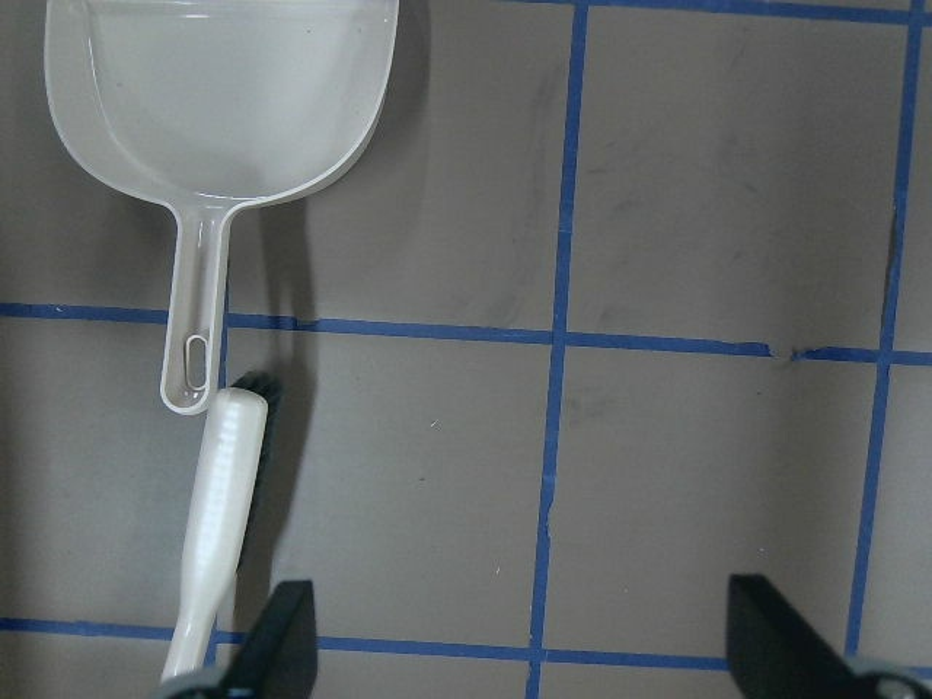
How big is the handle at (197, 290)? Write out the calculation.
Real size ≈ 12.7 cm
Opposite edges: (186, 414), (205, 208)
Size in pixels = √((205 - 186)² + (414 - 208)²) = 207 px
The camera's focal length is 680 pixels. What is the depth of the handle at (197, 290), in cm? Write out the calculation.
Depth = focal length × real size / size in pixels = 680 × 12.7 / 207 = 41.7 cm
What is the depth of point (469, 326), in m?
0.487
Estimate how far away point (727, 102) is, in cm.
47.4
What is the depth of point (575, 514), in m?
0.498
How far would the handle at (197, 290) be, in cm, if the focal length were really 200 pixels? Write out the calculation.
Depth = focal length × real size / size in pixels = 200 × 12.7 / 207 = 12.3 cm
